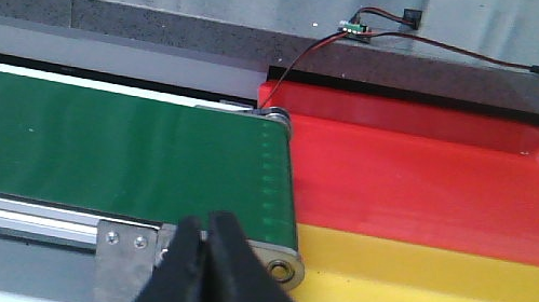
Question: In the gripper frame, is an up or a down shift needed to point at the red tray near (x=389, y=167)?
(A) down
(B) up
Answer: (A) down

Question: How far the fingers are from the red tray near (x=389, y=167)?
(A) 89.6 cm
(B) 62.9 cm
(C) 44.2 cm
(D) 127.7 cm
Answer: (C) 44.2 cm

